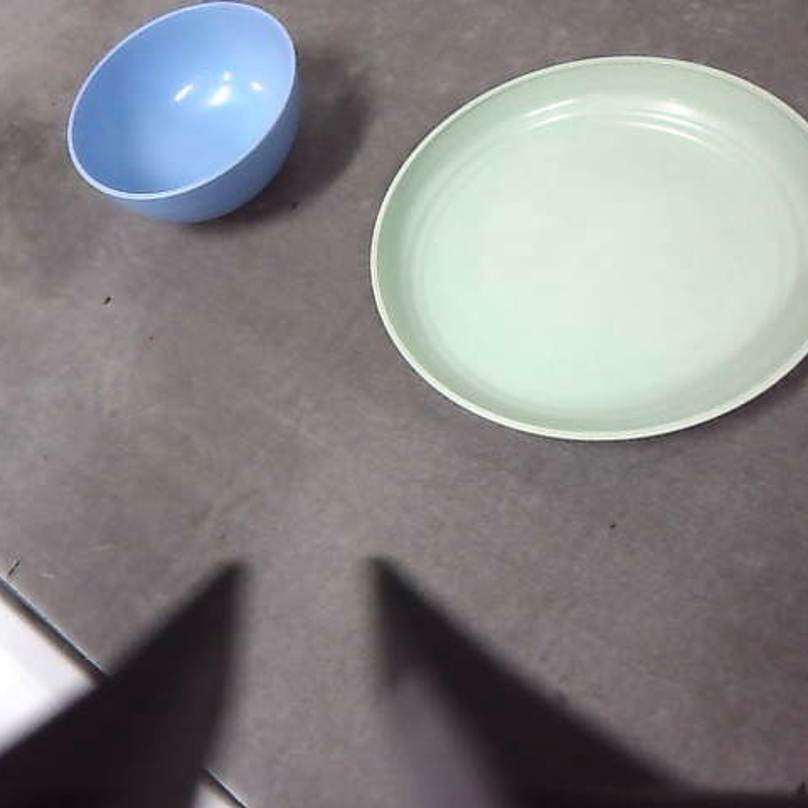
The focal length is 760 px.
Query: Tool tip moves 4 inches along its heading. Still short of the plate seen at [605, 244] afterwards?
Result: Yes.
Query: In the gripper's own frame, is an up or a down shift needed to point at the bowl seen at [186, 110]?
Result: You'd move up.
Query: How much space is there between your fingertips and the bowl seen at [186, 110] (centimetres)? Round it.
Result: I'd put it at 41 centimetres.
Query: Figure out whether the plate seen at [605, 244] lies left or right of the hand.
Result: Right, no doubt.
